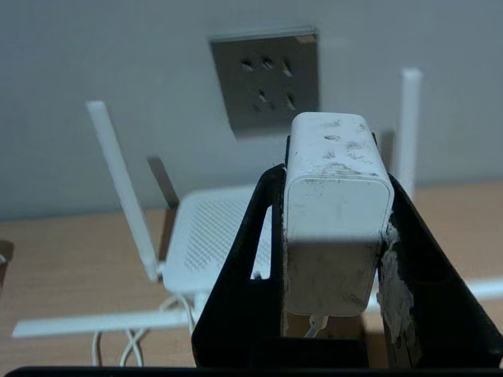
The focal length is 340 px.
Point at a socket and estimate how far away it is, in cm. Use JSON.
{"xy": [266, 84], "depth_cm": 28.1}
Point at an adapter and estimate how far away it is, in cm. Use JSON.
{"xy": [336, 209], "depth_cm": 9.7}
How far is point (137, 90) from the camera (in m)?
0.289
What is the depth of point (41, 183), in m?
0.349
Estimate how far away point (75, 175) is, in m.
0.347
